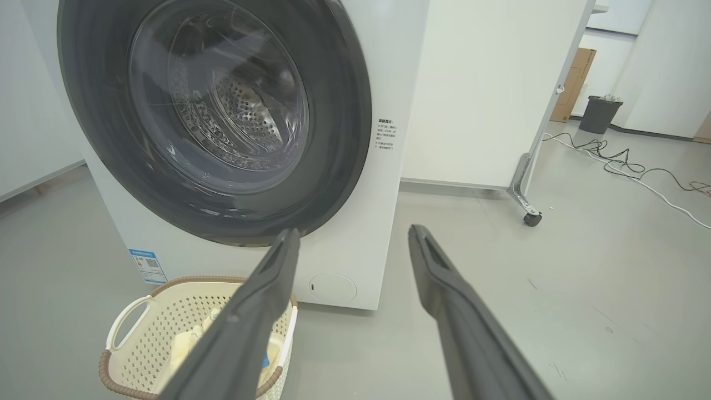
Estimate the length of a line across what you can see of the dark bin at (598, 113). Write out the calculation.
Real span ≈ 23.1 cm
Endpoints: (585, 109), (612, 117)
Span in the image = √((612 - 585)² + (117 - 109)²) = 28 px
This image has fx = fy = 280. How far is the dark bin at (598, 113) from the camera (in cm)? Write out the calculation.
Depth = focal length × real span / span in the image = 280 × 23.1 / 28 = 231.0 cm
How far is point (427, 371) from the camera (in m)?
0.564
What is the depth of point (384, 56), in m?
0.373
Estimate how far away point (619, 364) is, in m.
0.592
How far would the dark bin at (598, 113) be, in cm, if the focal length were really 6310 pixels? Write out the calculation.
Depth = focal length × real span / span in the image = 6310 × 23.1 / 28 = 5205.8 cm
